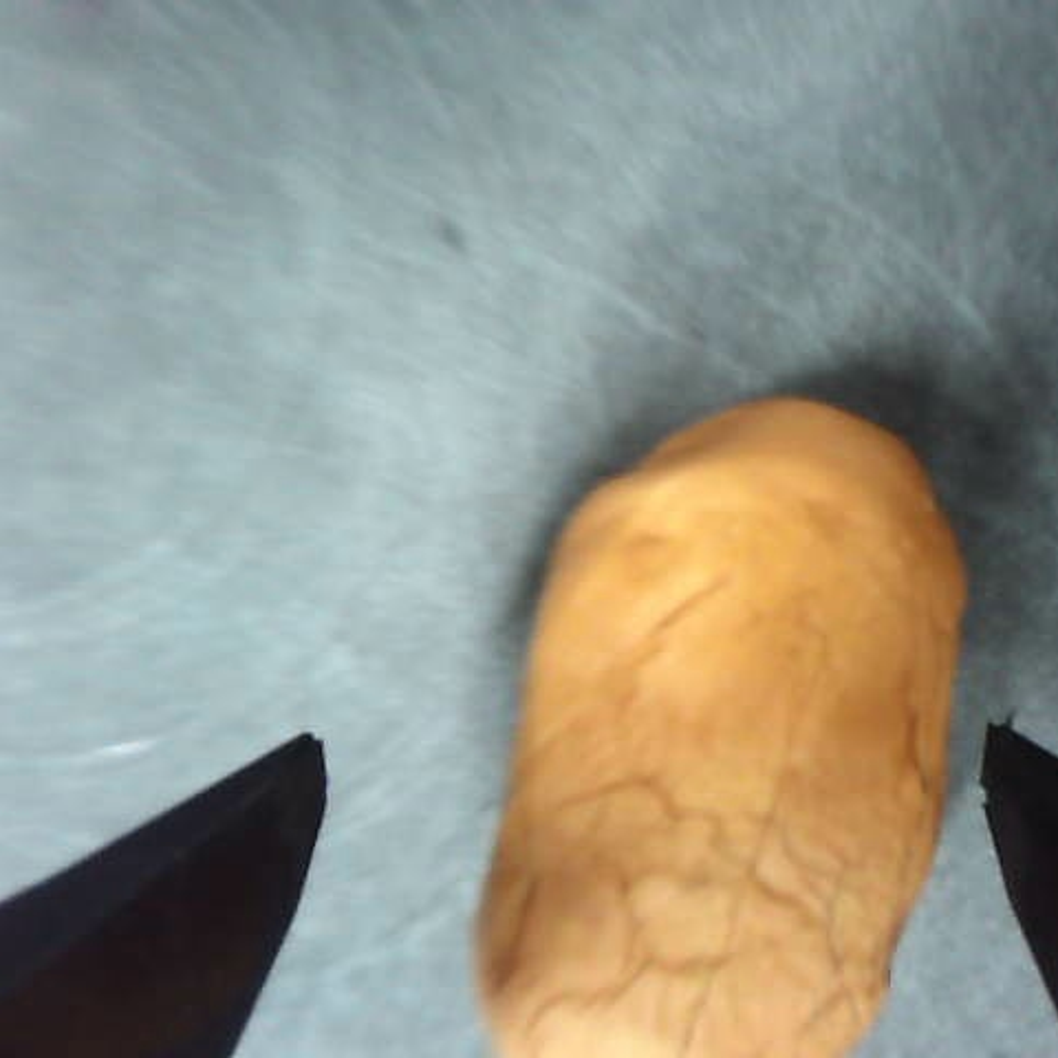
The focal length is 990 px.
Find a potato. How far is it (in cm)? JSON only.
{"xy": [732, 739], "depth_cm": 10.1}
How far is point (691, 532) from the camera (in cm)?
10.3
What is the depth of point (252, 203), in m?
0.15
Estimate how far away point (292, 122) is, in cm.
14.9
